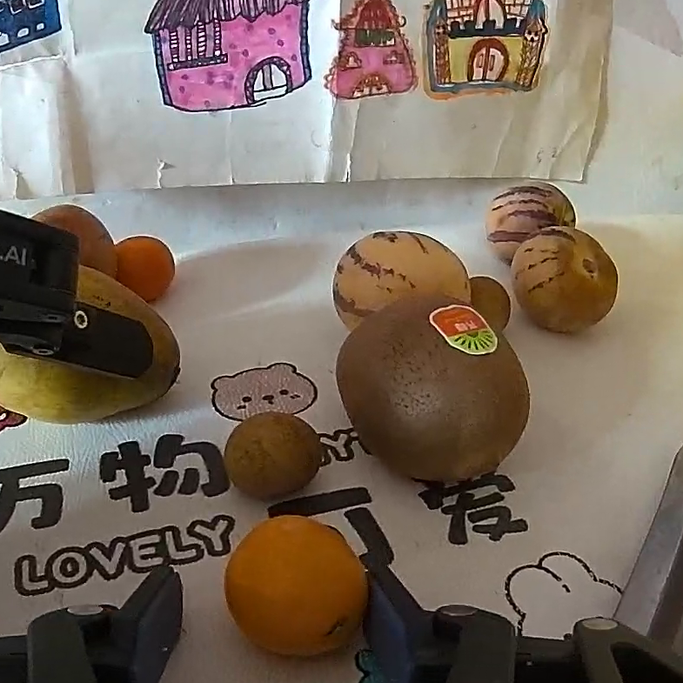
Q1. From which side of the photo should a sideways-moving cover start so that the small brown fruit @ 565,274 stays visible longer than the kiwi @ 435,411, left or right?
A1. left

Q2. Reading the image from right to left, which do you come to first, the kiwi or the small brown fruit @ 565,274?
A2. the small brown fruit

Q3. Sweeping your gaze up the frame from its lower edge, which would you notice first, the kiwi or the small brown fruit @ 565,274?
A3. the kiwi

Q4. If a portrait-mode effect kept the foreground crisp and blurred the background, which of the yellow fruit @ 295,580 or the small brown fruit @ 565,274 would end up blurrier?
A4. the small brown fruit

